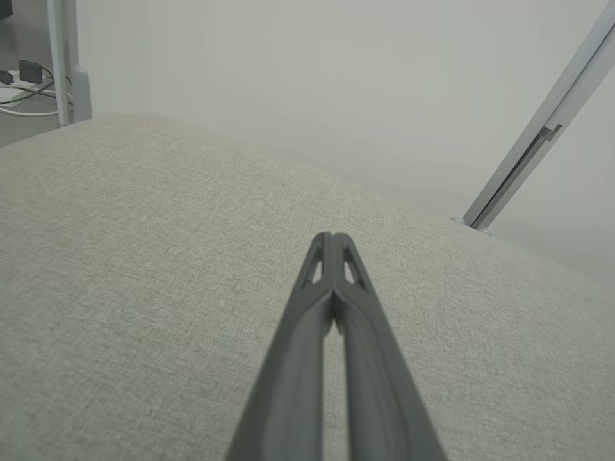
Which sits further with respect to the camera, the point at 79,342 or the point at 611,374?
the point at 611,374

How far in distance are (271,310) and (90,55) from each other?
82.1 cm

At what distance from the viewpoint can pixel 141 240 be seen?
0.23 metres

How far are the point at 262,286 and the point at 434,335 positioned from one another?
0.429ft

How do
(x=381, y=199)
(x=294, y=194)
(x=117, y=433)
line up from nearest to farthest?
1. (x=117, y=433)
2. (x=294, y=194)
3. (x=381, y=199)

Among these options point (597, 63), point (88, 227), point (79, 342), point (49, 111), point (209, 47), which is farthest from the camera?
point (49, 111)

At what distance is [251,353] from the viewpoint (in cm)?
18.7

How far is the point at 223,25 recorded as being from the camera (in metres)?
0.61

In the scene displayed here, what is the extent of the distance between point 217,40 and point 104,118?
337 mm

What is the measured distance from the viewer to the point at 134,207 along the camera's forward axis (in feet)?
0.85

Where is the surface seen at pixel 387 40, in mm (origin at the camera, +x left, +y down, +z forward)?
(-146, -346, 543)

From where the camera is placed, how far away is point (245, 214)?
0.932ft

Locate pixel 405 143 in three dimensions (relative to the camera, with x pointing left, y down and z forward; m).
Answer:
(-0.207, -0.181, 0.631)

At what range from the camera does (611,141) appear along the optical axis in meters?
0.52

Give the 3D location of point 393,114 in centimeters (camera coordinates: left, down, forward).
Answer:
(-17.4, -23.4, 60.8)

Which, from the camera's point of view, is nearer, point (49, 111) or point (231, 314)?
point (231, 314)

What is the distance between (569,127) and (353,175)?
432mm

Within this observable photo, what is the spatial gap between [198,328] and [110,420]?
0.06m

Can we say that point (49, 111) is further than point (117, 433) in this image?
Yes

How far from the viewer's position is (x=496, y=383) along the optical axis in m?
0.20

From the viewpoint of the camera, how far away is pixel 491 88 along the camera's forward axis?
0.53 m

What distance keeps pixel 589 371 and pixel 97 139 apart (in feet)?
1.66

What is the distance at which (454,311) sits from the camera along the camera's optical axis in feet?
0.82
